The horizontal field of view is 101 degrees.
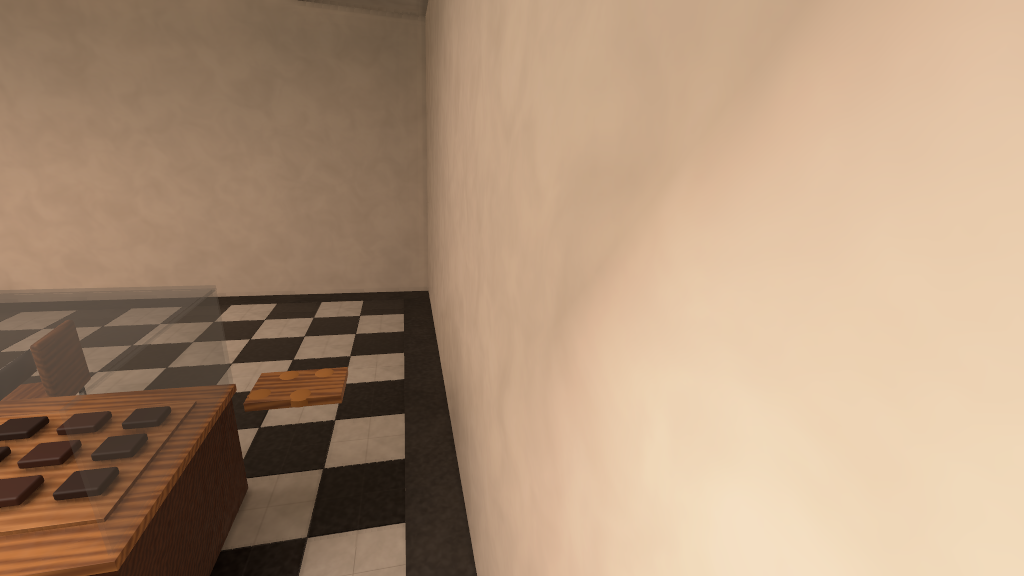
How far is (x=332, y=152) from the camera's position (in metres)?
6.073

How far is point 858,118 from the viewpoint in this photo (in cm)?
33.6

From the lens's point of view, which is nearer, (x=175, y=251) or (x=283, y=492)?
(x=283, y=492)

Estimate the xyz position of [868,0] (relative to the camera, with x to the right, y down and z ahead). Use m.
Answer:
(0.276, -0.223, 0.326)

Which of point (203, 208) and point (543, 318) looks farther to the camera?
point (203, 208)

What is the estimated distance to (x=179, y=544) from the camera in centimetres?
207.9

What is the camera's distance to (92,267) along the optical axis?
582.9cm

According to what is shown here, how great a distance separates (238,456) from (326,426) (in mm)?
859

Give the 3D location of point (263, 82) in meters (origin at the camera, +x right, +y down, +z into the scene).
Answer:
(-3.306, -2.734, 5.608)

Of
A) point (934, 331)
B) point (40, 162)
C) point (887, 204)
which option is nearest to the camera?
point (934, 331)

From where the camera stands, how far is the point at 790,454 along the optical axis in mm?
405

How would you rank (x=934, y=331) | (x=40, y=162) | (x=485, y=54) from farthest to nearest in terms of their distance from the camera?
(x=40, y=162)
(x=485, y=54)
(x=934, y=331)

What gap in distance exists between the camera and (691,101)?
52.9 centimetres

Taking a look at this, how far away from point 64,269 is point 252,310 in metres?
2.549

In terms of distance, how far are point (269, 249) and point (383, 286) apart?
1.722m

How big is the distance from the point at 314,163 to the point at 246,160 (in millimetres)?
871

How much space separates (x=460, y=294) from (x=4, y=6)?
6614mm

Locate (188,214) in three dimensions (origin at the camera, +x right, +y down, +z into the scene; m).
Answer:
(-4.525, -1.028, 5.897)

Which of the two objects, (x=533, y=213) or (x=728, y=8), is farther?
(x=533, y=213)

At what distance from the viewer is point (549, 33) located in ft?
3.355

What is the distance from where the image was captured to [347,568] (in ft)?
8.066

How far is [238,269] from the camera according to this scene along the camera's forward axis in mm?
6281

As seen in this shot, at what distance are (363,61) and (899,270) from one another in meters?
6.722
